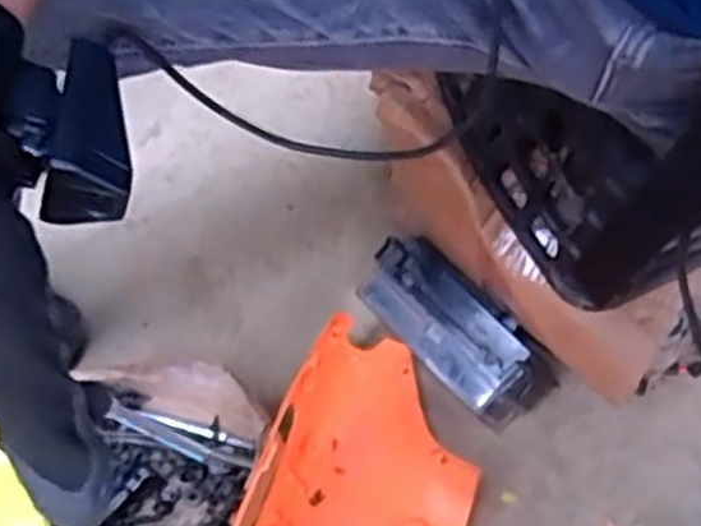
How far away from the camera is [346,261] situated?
84.3 centimetres

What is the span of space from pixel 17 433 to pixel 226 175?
0.614 metres

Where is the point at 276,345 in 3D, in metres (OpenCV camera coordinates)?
(-0.064, 0.075, 0.814)

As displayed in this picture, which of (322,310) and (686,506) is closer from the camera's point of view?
(686,506)

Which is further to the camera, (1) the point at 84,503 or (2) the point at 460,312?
(2) the point at 460,312

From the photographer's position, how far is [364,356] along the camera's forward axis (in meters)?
0.788

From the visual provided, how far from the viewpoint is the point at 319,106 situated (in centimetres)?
91.4

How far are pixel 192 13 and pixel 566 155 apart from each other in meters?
0.264

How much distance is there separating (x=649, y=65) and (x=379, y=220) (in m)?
0.465

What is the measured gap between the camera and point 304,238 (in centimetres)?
85.5

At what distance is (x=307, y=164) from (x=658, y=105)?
474mm

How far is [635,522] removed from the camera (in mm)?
719

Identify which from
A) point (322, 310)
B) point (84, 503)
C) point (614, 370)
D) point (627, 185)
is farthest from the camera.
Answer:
point (322, 310)

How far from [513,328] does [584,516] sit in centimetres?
17.1

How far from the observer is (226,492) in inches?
29.52

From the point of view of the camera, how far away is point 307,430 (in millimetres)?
747

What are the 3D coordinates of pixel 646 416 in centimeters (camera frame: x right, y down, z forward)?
(26.4, 13.7, 76.0)

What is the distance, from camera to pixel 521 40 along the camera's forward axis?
0.447 m

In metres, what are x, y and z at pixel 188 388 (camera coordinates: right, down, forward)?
(-0.133, 0.106, 0.762)

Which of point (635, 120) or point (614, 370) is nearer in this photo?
point (635, 120)

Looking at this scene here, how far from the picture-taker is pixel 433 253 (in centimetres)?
78.0

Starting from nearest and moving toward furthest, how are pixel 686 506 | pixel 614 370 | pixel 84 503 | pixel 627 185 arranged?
pixel 84 503
pixel 627 185
pixel 614 370
pixel 686 506

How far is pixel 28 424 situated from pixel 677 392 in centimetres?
62.5
